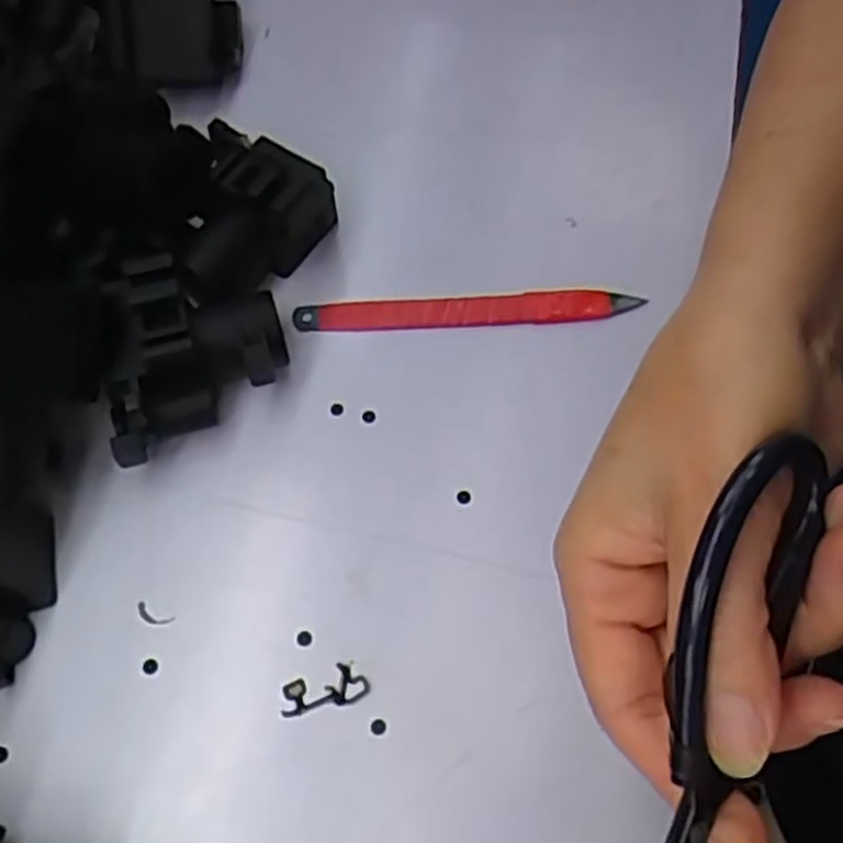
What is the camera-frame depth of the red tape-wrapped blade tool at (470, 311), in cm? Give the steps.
Edge pixels: (293, 322), (648, 302)
Actual size parallel to the image plane: about 14.6 cm
Size in the image = sqrt((648 - 293)^2 + (322 - 302)^2) = 356 px
Focal length: about 870 px
Distance = focal length * actual size / size in the image = 870 * 14.6 / 356 = 35.7 cm
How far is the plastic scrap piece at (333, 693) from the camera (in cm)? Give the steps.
Edge pixels: (283, 697), (366, 678)
Actual size parallel to the image plane: about 2.9 cm
Size in the image = sqrt((366 - 283)^2 + (697 - 678)^2) = 85 px
Distance = focal length * actual size / size in the image = 870 * 2.9 / 85 = 29.7 cm
